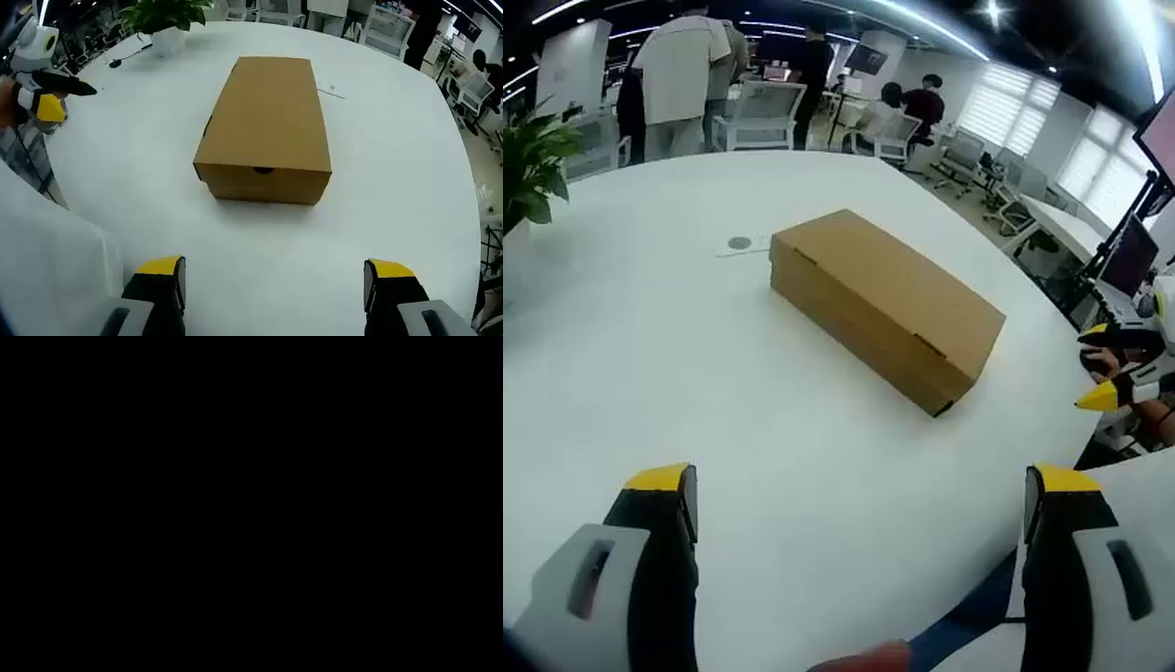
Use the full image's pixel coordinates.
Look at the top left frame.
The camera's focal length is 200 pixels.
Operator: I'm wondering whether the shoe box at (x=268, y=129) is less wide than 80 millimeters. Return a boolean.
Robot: false
